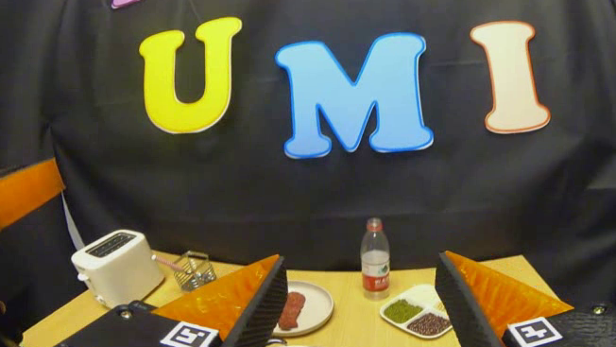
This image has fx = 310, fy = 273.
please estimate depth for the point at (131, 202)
0.789 m.
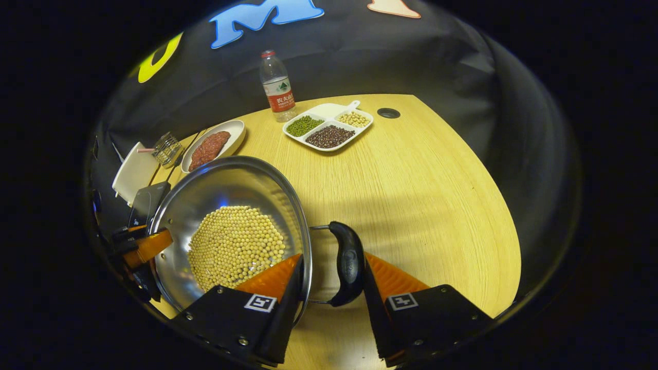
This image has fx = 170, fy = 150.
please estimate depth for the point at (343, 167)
0.251 m.
